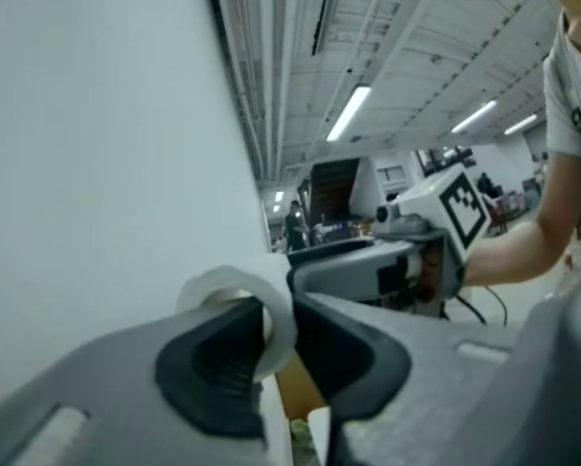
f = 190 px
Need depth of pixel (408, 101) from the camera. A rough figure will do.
2.2 metres
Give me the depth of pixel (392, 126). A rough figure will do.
2.9 metres
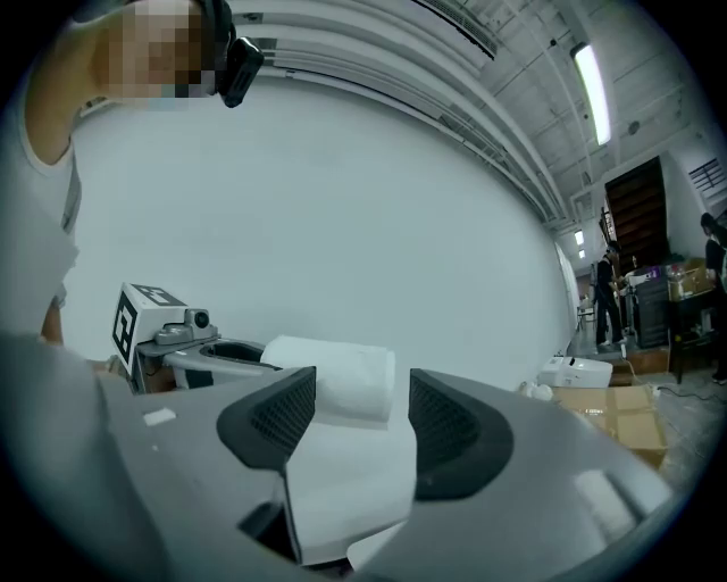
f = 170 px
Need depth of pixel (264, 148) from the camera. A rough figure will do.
0.5 metres
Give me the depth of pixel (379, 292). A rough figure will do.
0.5 metres
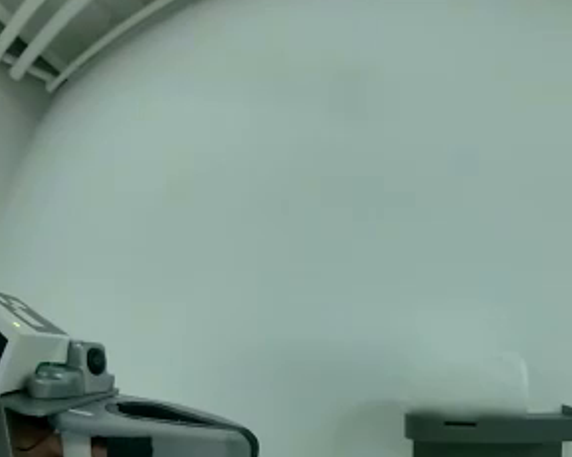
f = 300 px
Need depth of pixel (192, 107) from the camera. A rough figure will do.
0.7 metres
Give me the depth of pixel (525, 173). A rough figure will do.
0.3 metres
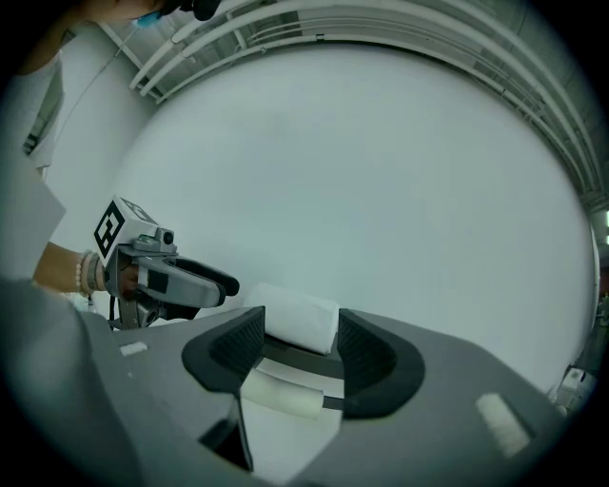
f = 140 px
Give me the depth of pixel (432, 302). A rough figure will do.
0.2 metres
